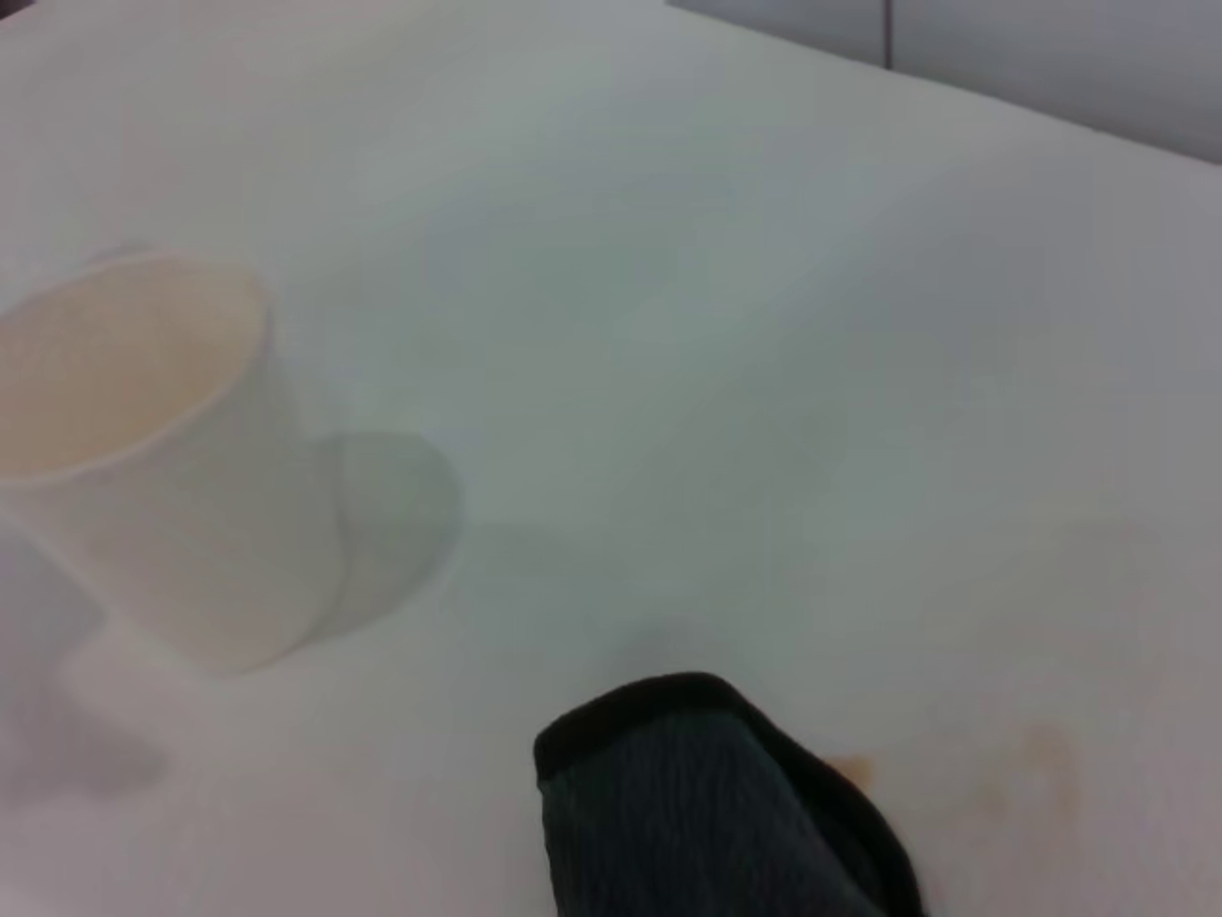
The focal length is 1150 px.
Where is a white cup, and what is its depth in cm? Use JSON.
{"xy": [159, 469], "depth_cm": 23.3}
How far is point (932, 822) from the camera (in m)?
0.237
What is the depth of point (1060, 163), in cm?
37.6
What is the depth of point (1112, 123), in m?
0.397
